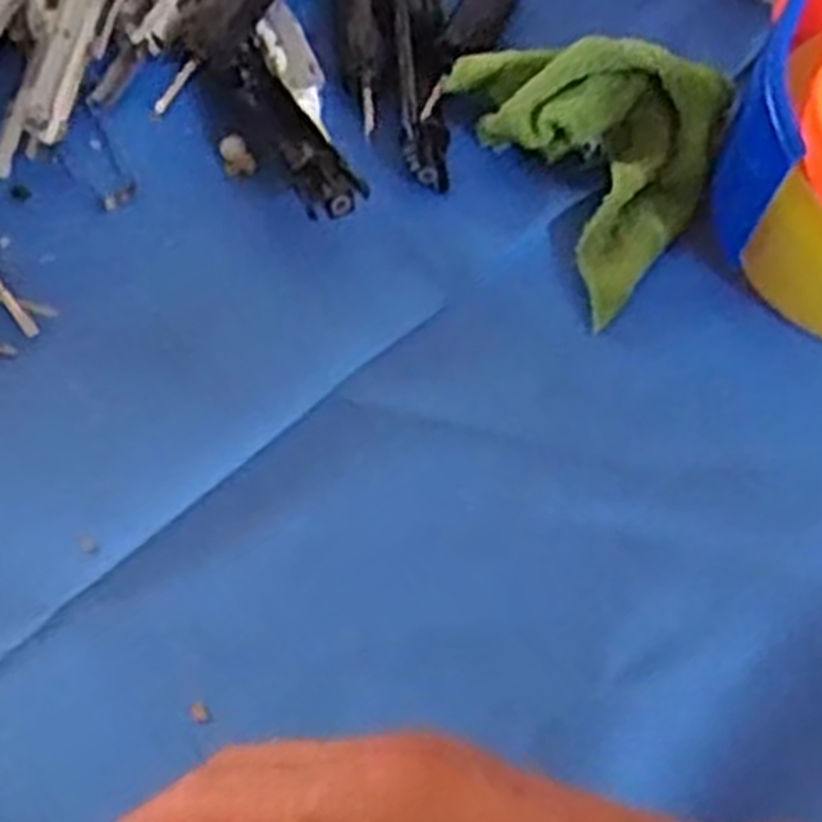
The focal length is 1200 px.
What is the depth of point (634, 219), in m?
0.41
